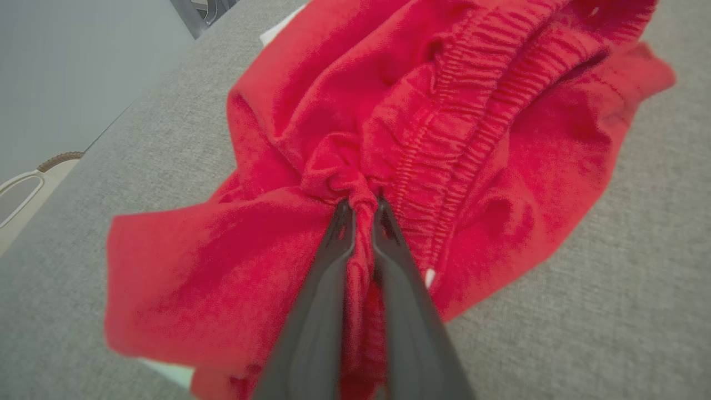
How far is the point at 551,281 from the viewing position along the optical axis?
9.6 centimetres

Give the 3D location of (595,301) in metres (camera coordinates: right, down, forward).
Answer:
(0.083, 0.037, 0.091)

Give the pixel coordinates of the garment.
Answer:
(444, 128)

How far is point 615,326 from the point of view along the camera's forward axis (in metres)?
0.086

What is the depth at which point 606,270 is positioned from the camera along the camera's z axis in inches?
3.70

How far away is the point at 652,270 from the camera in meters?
0.089

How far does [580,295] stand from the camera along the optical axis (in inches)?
3.64

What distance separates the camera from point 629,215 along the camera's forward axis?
0.329 feet

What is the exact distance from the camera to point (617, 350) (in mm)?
83

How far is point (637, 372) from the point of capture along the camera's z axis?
0.077 m

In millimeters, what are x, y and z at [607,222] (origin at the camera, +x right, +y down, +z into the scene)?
(97, 11, 101)
